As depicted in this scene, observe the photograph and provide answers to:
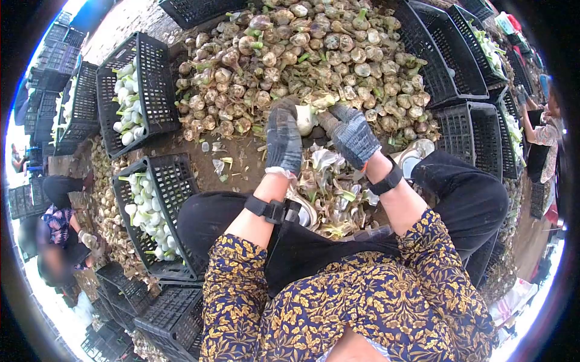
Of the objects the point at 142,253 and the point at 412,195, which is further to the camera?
the point at 142,253

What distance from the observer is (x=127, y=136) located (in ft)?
1.73

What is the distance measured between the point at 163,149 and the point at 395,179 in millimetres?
857

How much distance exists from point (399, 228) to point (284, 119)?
254 millimetres

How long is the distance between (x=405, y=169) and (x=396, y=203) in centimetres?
34.3

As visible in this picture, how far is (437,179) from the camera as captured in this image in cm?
36.3

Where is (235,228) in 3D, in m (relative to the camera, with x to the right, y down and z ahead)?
(-0.082, 0.072, 0.274)

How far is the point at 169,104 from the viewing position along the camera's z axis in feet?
1.97

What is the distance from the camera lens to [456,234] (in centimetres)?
25.5

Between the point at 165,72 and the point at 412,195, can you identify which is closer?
the point at 412,195

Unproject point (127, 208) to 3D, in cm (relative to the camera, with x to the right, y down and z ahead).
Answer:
(-64.7, 11.0, 53.3)

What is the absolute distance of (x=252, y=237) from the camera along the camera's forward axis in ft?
0.89

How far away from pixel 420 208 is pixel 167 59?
3.329 feet

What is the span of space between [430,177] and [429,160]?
0.07m

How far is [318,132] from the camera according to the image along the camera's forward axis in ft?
0.95

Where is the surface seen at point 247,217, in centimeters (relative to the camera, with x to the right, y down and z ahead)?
(-6.1, 5.5, 27.4)

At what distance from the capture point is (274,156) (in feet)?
0.90

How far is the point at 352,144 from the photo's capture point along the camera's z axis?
0.795ft

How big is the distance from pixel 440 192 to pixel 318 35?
0.57 meters

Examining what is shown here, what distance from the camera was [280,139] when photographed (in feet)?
0.85
